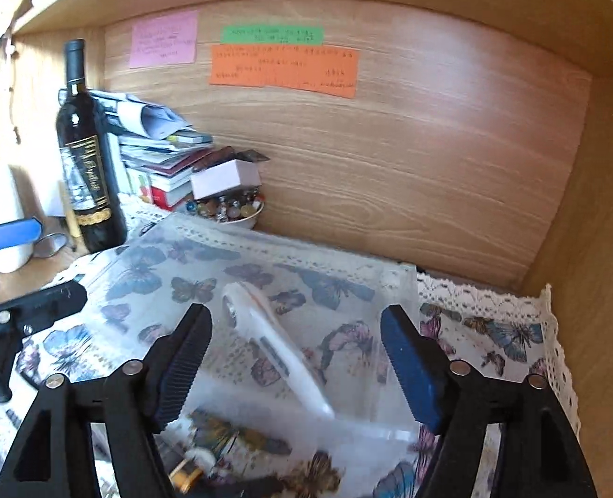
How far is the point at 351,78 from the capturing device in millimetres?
302

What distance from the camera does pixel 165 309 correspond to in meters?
0.27

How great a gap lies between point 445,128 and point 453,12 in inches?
5.75

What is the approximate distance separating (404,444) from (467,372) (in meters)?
0.17

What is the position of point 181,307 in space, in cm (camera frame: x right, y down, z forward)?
(-12.8, 6.1, 27.5)

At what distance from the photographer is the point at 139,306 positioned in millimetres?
262

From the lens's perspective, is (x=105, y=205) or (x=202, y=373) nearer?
(x=202, y=373)

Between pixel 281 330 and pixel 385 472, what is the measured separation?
146 mm

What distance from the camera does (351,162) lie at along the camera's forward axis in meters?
0.36

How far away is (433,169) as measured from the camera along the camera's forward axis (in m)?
0.33

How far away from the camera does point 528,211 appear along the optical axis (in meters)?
0.31

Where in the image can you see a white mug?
[3,209]

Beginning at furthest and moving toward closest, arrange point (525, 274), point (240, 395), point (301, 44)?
point (525, 274)
point (301, 44)
point (240, 395)

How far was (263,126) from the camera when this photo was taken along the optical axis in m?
0.37

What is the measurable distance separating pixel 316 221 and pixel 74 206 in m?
0.34

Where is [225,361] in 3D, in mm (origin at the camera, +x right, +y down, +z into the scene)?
(-70, 99, 233)

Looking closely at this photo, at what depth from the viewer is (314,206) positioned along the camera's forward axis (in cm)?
40.7

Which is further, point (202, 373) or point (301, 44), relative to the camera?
point (301, 44)
